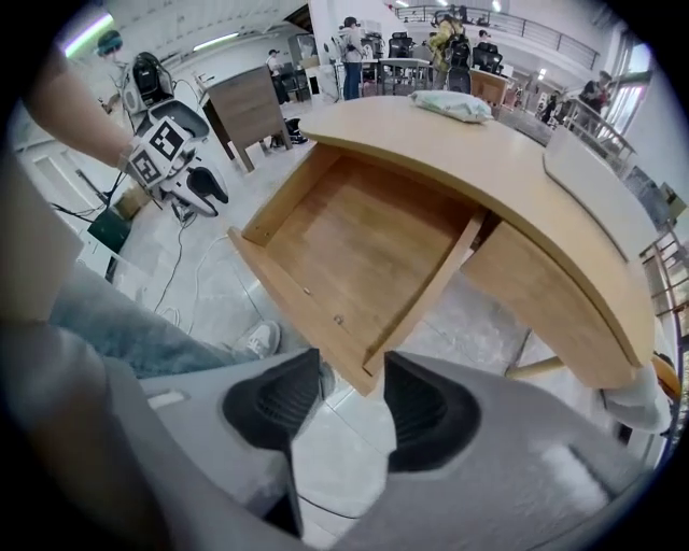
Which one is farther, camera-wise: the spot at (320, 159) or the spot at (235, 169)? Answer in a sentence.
Comparing how far the spot at (320, 159) and the spot at (235, 169) are from the camera, the farther is the spot at (235, 169).
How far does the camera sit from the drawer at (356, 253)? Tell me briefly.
From the lens, the drawer at (356, 253) is about 284mm away.
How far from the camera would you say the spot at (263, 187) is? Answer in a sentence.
The picture puts the spot at (263, 187) at a depth of 1040mm.
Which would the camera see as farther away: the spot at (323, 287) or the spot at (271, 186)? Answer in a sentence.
Comparing the spot at (271, 186) and the spot at (323, 287), the more distant object is the spot at (271, 186).
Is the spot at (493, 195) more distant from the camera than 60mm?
Yes
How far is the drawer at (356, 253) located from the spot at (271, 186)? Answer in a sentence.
Between the drawer at (356, 253) and the spot at (271, 186), the distance is 1087mm.
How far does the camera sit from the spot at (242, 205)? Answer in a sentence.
Looking through the camera, the spot at (242, 205) is about 976mm away.
